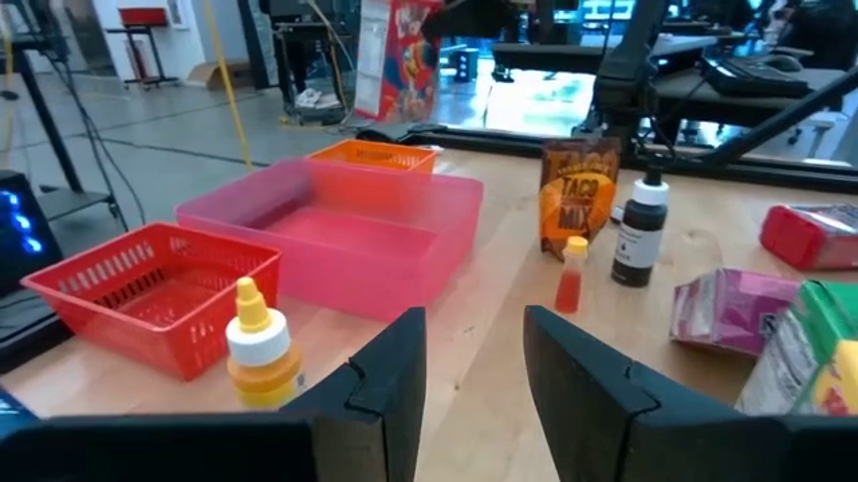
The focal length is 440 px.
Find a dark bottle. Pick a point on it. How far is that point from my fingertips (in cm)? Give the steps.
Where the fingertips would meet: at (472, 321), depth ≈ 11.0 cm
Dark bottle: at (638, 241), depth ≈ 37.7 cm
Forward = object depth - fingertip depth = 37.7 - 11.0 = 26.7 cm
Right of the fingertips ≈ 17.0 cm
Down from the fingertips ≈ -2.2 cm
Straight-line distance = √(forward² + right² + down²) = √(26.7² + 17.0² + (-2.2)²) = 31.7 cm
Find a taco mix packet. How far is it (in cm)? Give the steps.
Location: (579, 159)
Edges: (539, 194), (611, 200)
Apparent size = √((611 - 539)² + (200 - 194)²) = 72 px
Real size ≈ 7.0 cm
Distance from the camera = focal length × real size / apparent size = 440 × 7.0 / 72 = 42.8 cm
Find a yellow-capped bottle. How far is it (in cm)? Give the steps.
Location: (263, 363)
Edges: (230, 355), (287, 332)
Apparent size = √((287 - 230)² + (355 - 332)²) = 61 px
Real size ≈ 2.7 cm
Distance from the camera = focal length × real size / apparent size = 440 × 2.7 / 61 = 19.5 cm
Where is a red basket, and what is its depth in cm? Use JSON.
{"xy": [141, 295], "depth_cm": 38.3}
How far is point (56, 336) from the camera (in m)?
0.333
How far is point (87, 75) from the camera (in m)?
5.551
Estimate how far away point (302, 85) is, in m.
4.753
